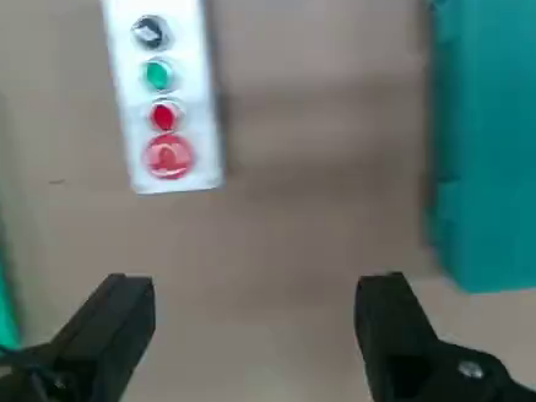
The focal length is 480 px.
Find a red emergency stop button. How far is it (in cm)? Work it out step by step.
Position in the image: (168, 156)
Endpoints: (144, 156), (193, 156)
Span in the image = 193 - 144 = 49 px
True span ~ 3.8 cm
Distance = focal length * true span / span in the image = 480 * 3.8 / 49 = 37.2 cm
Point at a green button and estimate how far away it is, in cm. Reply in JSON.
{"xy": [157, 70], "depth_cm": 37.0}
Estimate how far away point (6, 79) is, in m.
0.446
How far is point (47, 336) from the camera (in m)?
0.518
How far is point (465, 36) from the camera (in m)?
0.378
